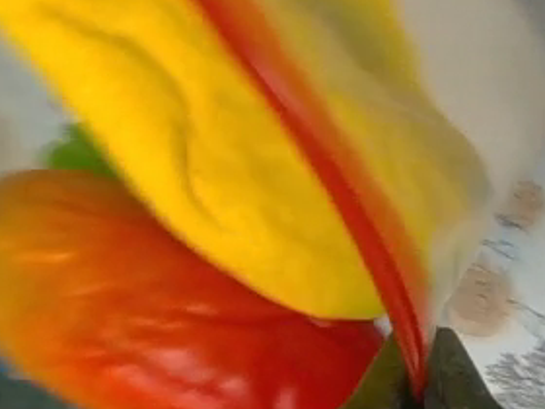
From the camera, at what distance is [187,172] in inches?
6.09

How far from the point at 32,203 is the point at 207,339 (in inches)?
1.89

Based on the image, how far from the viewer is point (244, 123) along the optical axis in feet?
0.504

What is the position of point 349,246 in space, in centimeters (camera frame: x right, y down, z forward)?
(1.4, 0.7, 15.1)

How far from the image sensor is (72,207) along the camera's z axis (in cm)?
18.1

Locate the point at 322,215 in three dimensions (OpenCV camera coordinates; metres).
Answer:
(0.009, 0.002, 0.151)

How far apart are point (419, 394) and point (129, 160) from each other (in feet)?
0.248

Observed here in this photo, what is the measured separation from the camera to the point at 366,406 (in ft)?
0.336

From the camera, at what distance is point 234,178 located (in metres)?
0.153

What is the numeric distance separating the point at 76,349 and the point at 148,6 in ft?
0.223

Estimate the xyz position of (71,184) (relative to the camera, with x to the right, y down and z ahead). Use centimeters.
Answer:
(-4.0, -0.4, 18.5)

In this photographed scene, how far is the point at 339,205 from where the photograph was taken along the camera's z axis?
0.149m

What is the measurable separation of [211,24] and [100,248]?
5.1 cm

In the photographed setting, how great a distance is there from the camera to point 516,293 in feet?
0.969

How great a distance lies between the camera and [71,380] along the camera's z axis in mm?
177

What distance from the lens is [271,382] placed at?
16.5 cm
